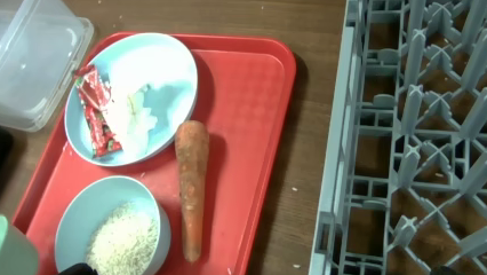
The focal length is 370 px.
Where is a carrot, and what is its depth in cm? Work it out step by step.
Location: (191, 135)
Opposite edges: (192, 120), (192, 261)
Size in pixels = 261 - 120 = 141 px
Real size ≈ 14.3 cm
Distance from the camera = focal length × real size / size in pixels = 370 × 14.3 / 141 = 37.5 cm
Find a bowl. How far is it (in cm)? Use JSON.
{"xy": [116, 191], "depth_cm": 39.0}
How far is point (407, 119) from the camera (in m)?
0.33
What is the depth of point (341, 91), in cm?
29.3
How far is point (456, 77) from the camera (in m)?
0.36
